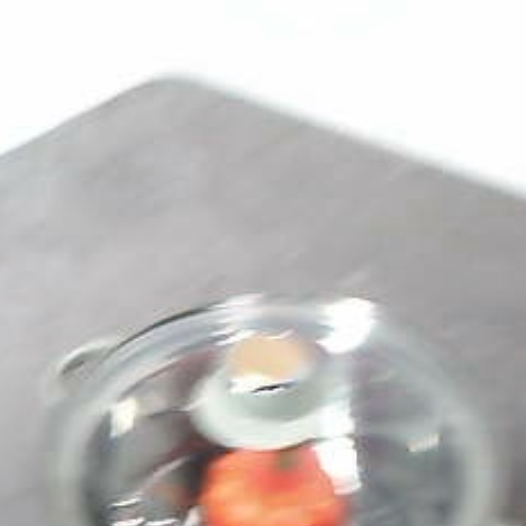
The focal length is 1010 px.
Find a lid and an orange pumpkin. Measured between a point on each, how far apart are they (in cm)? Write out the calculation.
Lid: pixel (247, 373), depth ~ 48.8 cm
Orange pumpkin: pixel (272, 506), depth ~ 53.6 cm
Difference across the image ~ 7.3 cm
Depth difference = 53.6 - 48.8 = 4.8 cm
Total distance = sqrt(difference across the image**2 + depth difference**2) = sqrt(7.3**2 + 4.8**2) = 8.7 cm
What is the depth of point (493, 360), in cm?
75.8
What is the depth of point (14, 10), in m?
1.27
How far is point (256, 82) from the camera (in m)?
1.07
